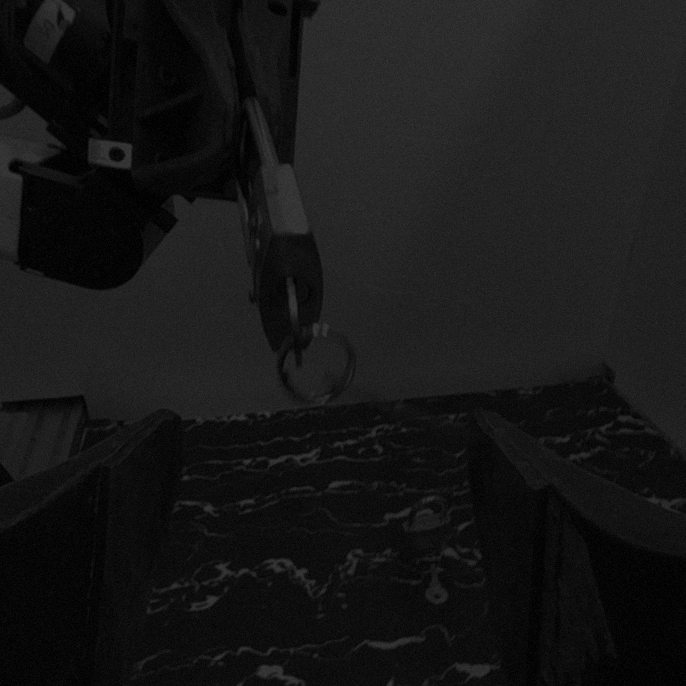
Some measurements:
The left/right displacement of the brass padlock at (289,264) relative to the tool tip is 0.4 centimetres to the left.
